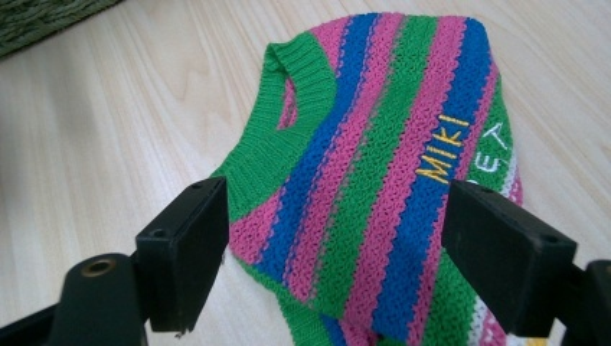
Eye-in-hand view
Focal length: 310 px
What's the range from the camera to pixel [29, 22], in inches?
8.7 in
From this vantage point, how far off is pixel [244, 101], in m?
0.194 m
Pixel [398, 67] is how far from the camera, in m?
0.163 m
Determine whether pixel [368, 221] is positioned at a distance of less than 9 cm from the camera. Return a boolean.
False
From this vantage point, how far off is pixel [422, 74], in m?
0.159 m
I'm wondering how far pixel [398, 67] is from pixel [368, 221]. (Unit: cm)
8.3 cm
